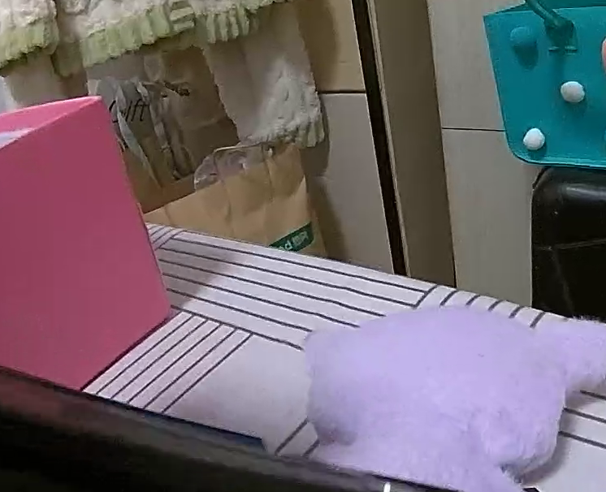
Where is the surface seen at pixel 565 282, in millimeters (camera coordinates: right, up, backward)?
(312, -37, -675)

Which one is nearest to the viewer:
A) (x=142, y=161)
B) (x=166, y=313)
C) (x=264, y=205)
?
(x=166, y=313)

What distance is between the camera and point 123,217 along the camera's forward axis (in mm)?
252

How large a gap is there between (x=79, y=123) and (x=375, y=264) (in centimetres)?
107.9

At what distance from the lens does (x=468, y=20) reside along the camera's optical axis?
2.691ft

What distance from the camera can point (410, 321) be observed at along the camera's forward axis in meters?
0.17

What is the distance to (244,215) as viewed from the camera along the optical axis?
1064 millimetres

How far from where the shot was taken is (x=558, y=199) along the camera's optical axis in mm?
645

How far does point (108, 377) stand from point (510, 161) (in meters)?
0.77

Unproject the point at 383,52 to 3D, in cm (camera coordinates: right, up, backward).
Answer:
(13.6, 36.1, -107.4)

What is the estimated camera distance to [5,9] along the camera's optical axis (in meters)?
0.73

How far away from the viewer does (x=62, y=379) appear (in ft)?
0.77

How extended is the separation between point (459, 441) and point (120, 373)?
0.537 ft

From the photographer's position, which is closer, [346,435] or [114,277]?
[346,435]

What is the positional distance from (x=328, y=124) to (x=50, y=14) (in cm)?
61.1

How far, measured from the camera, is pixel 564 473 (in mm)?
152

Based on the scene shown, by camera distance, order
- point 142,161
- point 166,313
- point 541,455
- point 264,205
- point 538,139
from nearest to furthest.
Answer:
point 541,455 → point 166,313 → point 538,139 → point 264,205 → point 142,161

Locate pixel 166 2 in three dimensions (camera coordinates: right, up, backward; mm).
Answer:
(-217, 376, -862)

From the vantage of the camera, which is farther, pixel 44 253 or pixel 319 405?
pixel 44 253

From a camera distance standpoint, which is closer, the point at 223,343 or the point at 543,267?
the point at 223,343

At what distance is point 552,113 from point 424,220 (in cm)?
61.4

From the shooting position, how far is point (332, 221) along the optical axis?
51.57 inches

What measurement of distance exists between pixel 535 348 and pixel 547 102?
558 mm
